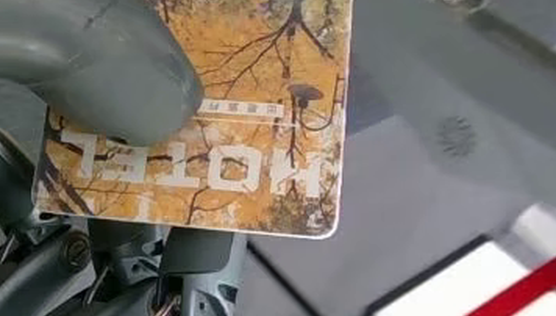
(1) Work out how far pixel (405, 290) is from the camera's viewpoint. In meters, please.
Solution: 3.651 m.
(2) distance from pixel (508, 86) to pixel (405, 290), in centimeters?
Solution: 240.9 cm.
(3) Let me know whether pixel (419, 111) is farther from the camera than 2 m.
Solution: No.
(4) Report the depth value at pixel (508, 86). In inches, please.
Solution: 55.3 in.
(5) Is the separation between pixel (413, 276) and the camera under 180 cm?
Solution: No.
